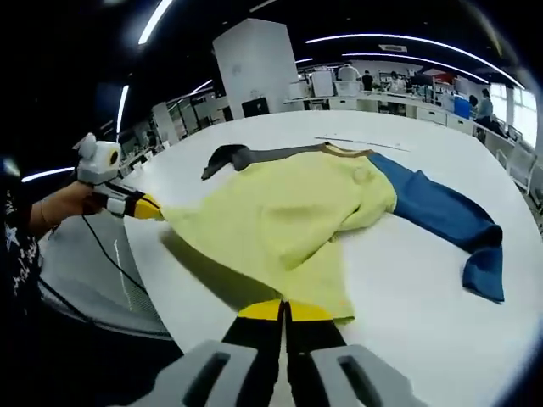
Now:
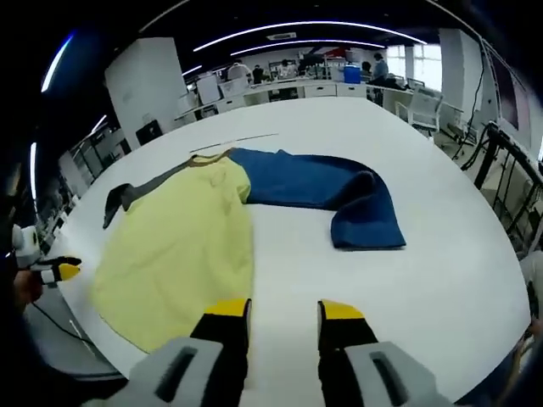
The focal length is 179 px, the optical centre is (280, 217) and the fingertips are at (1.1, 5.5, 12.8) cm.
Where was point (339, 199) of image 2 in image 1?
[473, 242]
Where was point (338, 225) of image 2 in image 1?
[469, 267]
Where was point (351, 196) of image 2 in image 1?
[482, 243]
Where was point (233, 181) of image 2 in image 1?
[378, 184]
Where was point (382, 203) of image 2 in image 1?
[498, 257]
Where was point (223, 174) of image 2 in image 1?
[367, 173]
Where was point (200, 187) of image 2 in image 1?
[339, 177]
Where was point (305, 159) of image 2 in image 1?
[441, 189]
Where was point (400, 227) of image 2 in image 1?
[503, 283]
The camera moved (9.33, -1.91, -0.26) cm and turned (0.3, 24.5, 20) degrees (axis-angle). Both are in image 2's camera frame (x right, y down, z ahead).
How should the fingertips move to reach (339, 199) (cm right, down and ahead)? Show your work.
Same point in image 1: (473, 242)
Lens distortion: too large to triangulate
Depth by eye ≈ 21.4 cm
Right of the camera ≈ 7.4 cm
Down from the camera ≈ -2.3 cm
Offset = (right, down, depth) - fingertips = (7.4, -2.3, 21.4) - (1.1, 5.5, 12.8) = (6.3, -7.8, 8.6) cm
Between the fingers? no
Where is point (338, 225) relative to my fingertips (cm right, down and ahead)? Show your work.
Same point in image 1: (469, 267)
Lens distortion: too large to triangulate
Depth by eye ≈ 19.2 cm
Right of the camera ≈ 6.4 cm
Down from the camera ≈ 0.9 cm
Offset = (right, down, depth) - fingertips = (6.4, 0.9, 19.2) - (1.1, 5.5, 12.8) = (5.3, -4.6, 6.4) cm
Between the fingers? no
